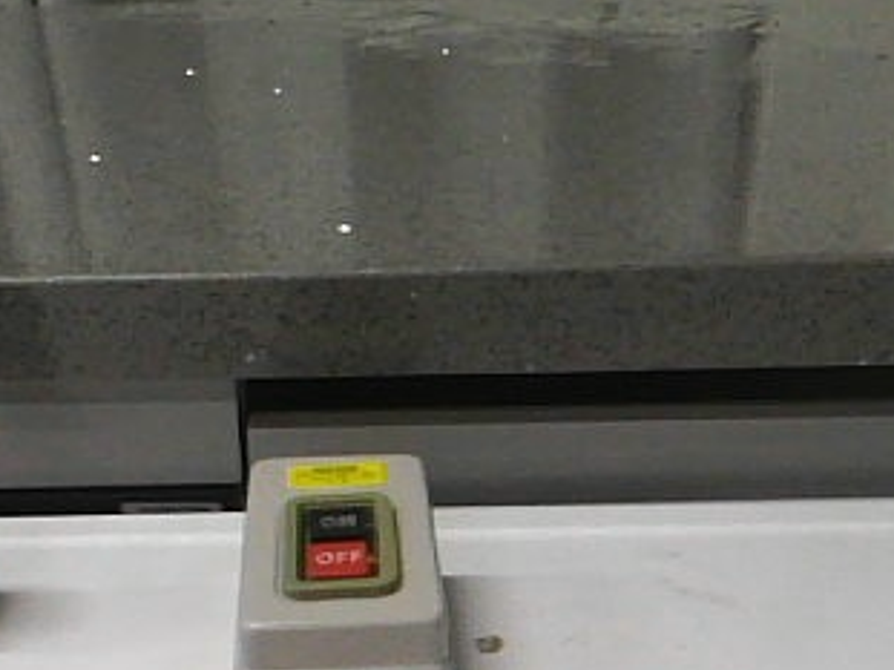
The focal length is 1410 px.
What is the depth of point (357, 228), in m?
0.529
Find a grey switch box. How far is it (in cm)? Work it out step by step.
Pixel: (343, 668)
Edge pixels: (240, 613), (447, 607)
Apparent span = √((447 - 240)² + (613 - 607)²) = 207 px
Real span ≈ 5.6 cm
Distance from the camera = focal length × real span / apparent span = 1410 × 5.6 / 207 = 38.1 cm
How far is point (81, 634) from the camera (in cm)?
46.8
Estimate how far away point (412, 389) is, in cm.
53.5
